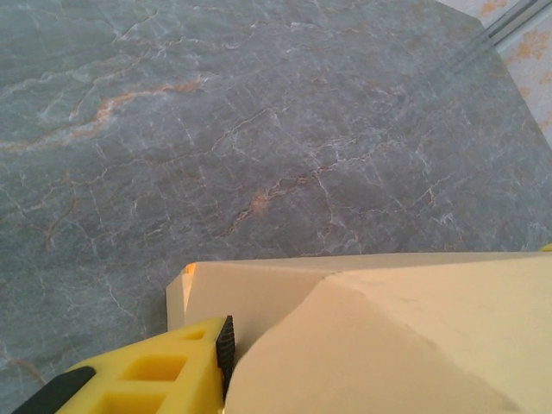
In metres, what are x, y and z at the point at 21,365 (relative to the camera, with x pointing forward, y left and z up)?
(0.146, 0.109, -0.068)

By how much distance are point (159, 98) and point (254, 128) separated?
0.072 metres

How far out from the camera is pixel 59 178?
0.181 meters

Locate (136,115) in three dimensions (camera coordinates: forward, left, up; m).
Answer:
(0.218, 0.087, 0.060)

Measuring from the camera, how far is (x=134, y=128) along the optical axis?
0.213m

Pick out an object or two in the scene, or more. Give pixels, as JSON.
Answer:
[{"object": "box", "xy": [398, 336]}]

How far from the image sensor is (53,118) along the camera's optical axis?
19.2 centimetres

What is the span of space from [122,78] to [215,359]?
209mm

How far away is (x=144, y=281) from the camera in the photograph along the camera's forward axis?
18.2cm

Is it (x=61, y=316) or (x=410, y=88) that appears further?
(x=410, y=88)

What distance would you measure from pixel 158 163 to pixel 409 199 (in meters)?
0.227

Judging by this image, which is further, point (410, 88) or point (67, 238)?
point (410, 88)

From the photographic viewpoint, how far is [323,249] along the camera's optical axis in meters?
0.247

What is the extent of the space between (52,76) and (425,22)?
50.7cm

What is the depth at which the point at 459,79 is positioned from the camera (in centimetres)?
47.9

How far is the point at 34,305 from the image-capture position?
15.6 cm

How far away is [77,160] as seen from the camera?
0.189 metres

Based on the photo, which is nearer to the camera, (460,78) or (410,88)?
(410,88)
